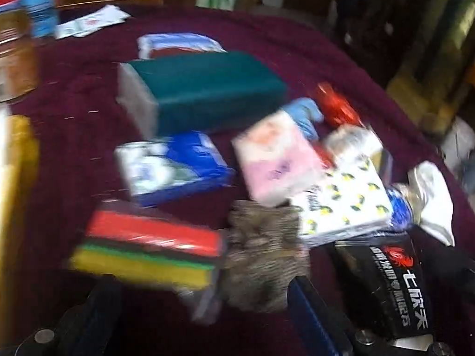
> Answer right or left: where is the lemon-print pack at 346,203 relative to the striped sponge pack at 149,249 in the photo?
Right
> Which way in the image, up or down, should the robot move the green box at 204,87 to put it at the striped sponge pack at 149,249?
Down
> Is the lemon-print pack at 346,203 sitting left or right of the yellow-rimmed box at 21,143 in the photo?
Right
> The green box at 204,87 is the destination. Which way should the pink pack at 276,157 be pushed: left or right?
Left
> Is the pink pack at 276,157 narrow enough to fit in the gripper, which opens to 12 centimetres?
Yes
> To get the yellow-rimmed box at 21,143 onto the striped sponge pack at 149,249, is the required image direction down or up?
Down
